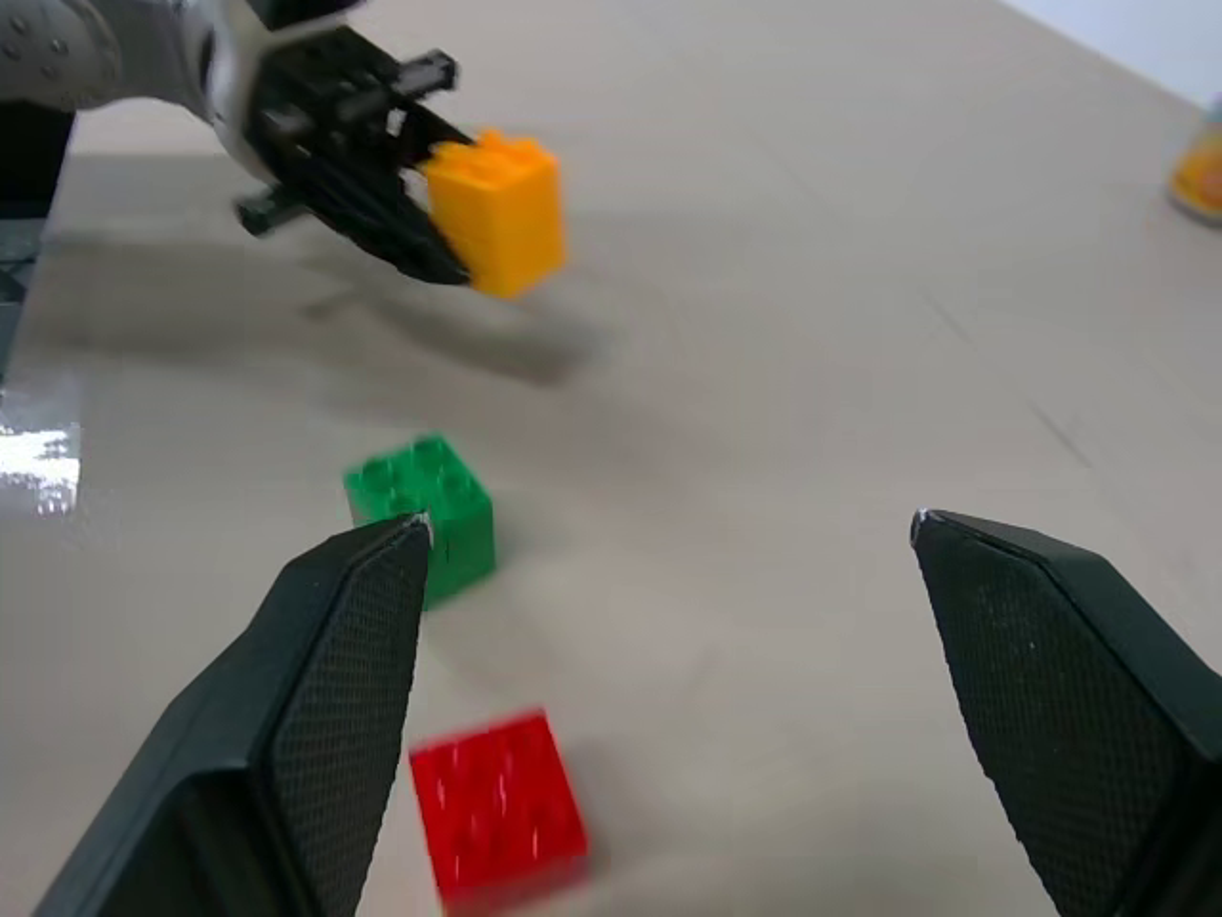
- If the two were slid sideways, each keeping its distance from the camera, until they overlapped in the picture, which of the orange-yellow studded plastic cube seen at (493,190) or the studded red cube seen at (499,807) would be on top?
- the studded red cube
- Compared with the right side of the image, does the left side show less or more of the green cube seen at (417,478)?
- more
